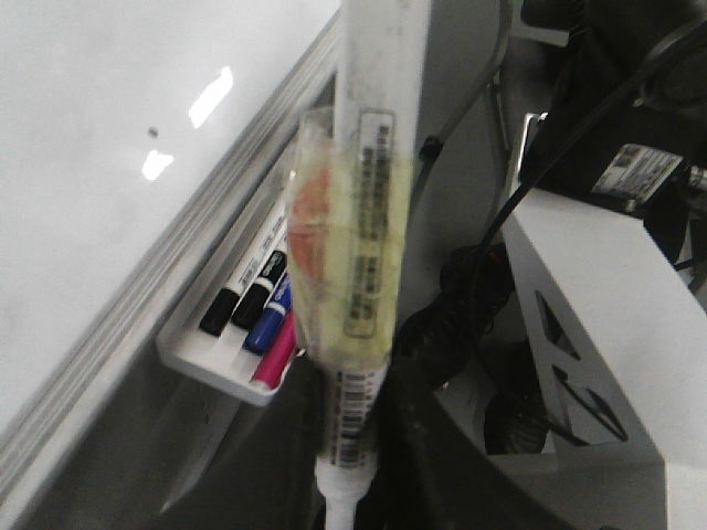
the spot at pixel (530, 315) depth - 426 mm.
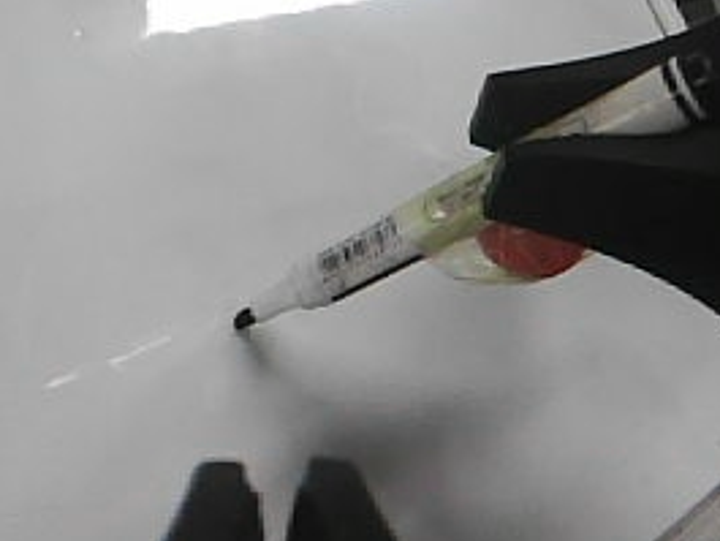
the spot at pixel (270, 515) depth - 102 mm.
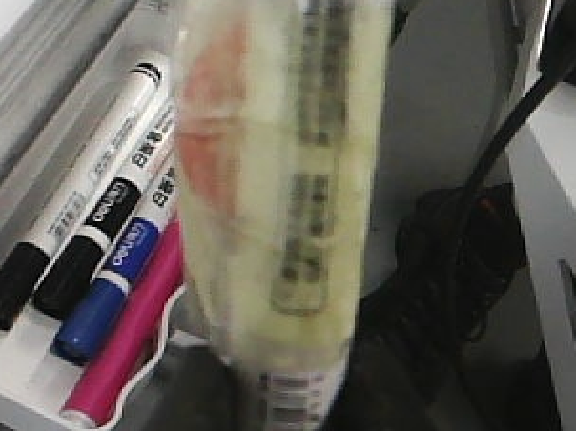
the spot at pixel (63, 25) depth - 229 mm.
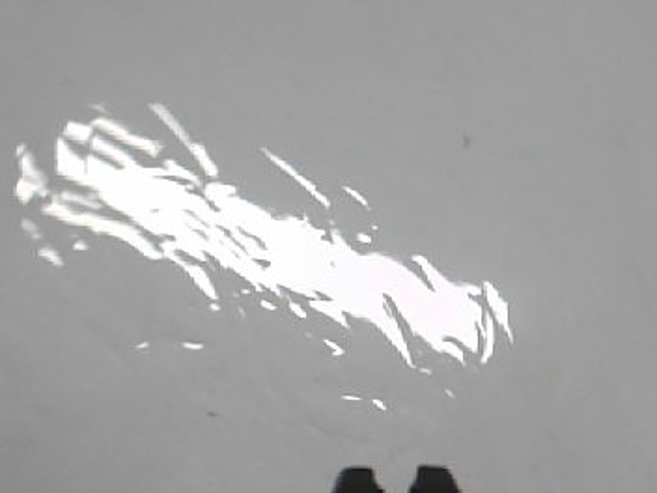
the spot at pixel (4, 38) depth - 220 mm.
